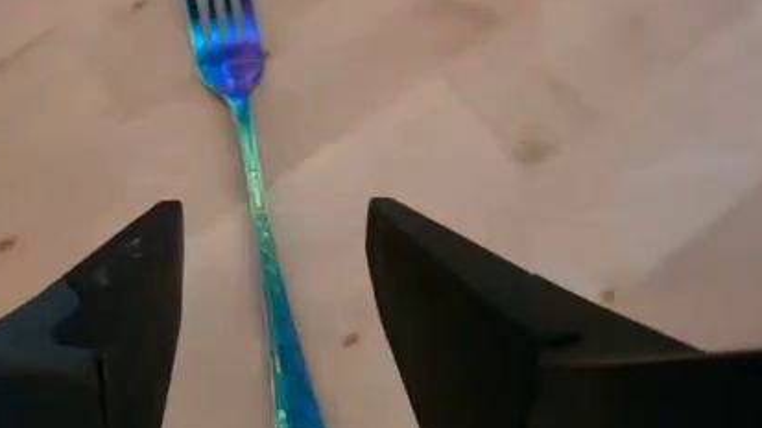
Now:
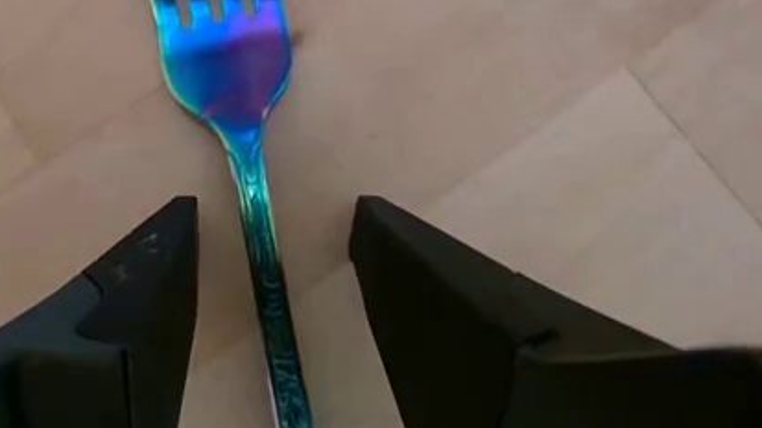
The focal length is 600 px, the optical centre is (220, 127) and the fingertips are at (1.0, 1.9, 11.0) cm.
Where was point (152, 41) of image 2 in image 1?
[189, 54]
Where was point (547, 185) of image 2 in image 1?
[396, 132]
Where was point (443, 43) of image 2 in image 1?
[346, 57]
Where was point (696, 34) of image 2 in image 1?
[475, 53]
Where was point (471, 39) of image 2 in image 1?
[360, 55]
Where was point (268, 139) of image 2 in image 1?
[253, 105]
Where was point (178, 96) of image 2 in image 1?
[203, 80]
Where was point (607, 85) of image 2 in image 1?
[428, 80]
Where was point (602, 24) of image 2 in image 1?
[426, 48]
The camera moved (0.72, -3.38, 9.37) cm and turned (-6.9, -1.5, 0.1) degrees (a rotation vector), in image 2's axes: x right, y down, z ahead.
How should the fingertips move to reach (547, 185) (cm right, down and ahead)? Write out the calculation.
Same point in image 1: (396, 132)
Lens distortion: small
With the camera's turn undone = (396, 132) rotated by (6.9, 1.5, -0.1) degrees = (414, 59)
Shift in x = 414 - 547 = -133 px
Pixels from centre = 414 - 220 = 194 px
Depth = (focal length * move right - pixels from centre * move ahead) / shift = (600 * 0.72 - 194 * 9.37) / (-133) = (432 - 1817.78) / (-133) = -1385.78 / (-133) = 10.4 cm
Right of the camera = (x - centre x) * depth / focal length = (547 - 220) * 10.4 / 600 = 5.7 cm
Down from the camera = (y - centre y) * depth / focal length = (185 - 127) * 10.4 / 600 = 1.0 cm
Offset = (right, down, depth) - fingertips = (5.7, 1.0, 10.4) - (1.0, 1.9, 11.0) = (4.7, -0.9, -0.6) cm
Would the fingertips close on that exact spot? maybe
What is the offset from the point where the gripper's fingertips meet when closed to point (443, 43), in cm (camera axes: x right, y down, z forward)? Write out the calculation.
Same point in image 1: (346, 57)
Lens distortion: small
With the camera's turn undone = (346, 57) rotated by (6.9, 1.5, -0.1) degrees = (365, -19)
Shift in x = 365 - 443 = -78 px
Pixels from centre = 365 - 220 = 145 px
Depth = (focal length * move right - pixels from centre * move ahead) / shift = (600 * 0.72 - 145 * 9.37) / (-78) = (432 - 1358.65) / (-78) = -926.65 / (-78) = 11.9 cm
Right of the camera = (x - centre x) * depth / focal length = (443 - 220) * 11.9 / 600 = 4.4 cm
Down from the camera = (y - centre y) * depth / focal length = (43 - 127) * 11.9 / 600 = -1.7 cm
Offset = (right, down, depth) - fingertips = (4.4, -1.7, 11.9) - (1.0, 1.9, 11.0) = (3.4, -3.6, 0.9) cm
Would the fingertips close on that exact spot? no
